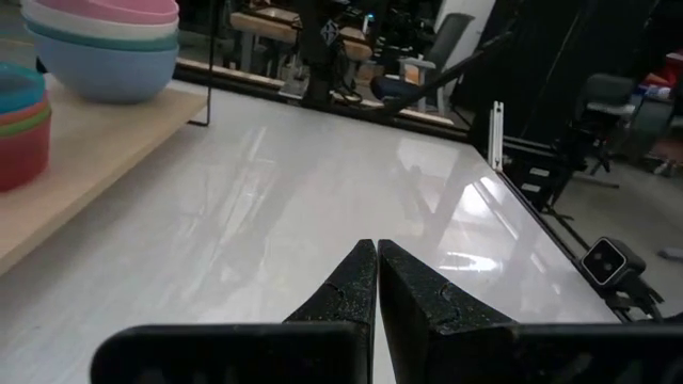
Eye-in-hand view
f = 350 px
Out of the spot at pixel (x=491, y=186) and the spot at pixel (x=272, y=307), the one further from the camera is the spot at pixel (x=491, y=186).
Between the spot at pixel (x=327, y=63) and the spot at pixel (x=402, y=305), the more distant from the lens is the spot at pixel (x=327, y=63).
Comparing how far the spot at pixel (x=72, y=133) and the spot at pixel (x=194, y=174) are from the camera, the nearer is the spot at pixel (x=72, y=133).
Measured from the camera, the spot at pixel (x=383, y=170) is 551 millimeters away.
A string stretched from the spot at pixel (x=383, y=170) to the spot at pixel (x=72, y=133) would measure 394 millimeters.
